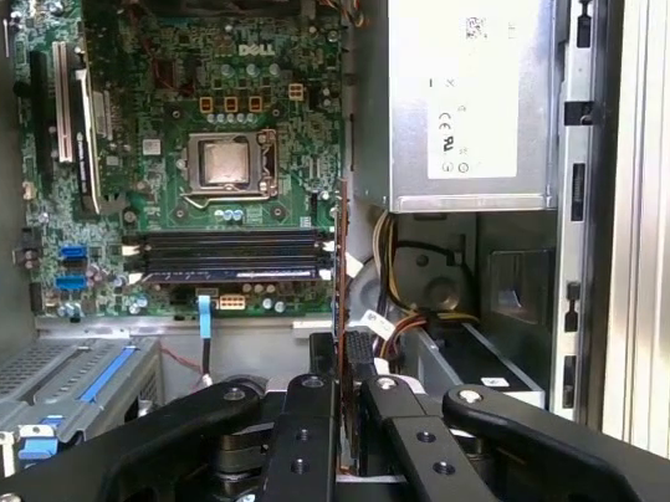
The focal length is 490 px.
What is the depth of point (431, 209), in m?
0.236
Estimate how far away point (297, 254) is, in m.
0.376
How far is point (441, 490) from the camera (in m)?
0.076
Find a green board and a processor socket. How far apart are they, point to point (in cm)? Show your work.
Green board: pixel (159, 70), depth ≈ 36.7 cm
Processor socket: pixel (226, 163), depth ≈ 37.0 cm
Gap in the image plane ≈ 8.6 cm
Depth gap = 37.0 − 36.7 = 0.3 cm
Distance = √(gap in the image plane² + depth gap²) = √(8.6² + 0.3²) = 8.6 cm
